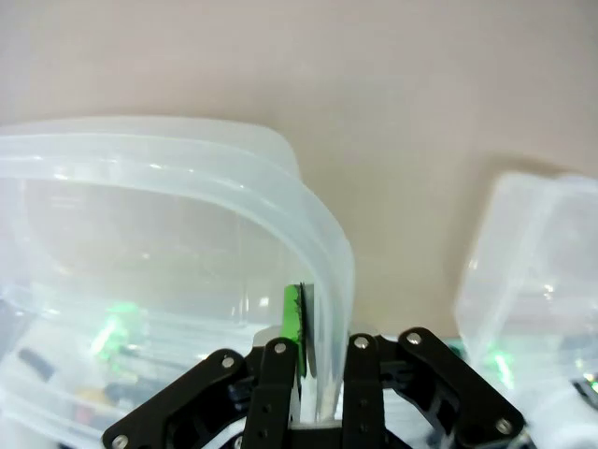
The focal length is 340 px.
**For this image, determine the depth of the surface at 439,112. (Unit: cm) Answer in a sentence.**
The range from the camera to the surface at 439,112 is 27.7 cm.

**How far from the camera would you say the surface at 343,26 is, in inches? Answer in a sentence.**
From where the picture was taken, the surface at 343,26 is about 9.7 in away.

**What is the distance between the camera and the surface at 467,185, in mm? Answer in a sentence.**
The surface at 467,185 appears at a camera distance of 307 mm.

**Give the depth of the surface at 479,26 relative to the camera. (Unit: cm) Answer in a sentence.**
From the lens, the surface at 479,26 is about 24.1 cm away.

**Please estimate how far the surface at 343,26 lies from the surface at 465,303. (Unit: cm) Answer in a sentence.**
A string stretched from the surface at 343,26 to the surface at 465,303 would measure 32.7 cm.

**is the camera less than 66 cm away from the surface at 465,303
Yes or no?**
yes

